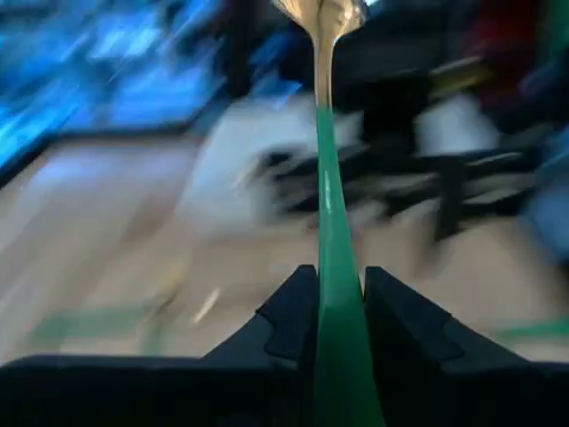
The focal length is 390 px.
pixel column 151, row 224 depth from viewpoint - 514 millimetres
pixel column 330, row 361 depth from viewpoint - 83 millimetres
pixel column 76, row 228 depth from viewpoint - 521 millimetres
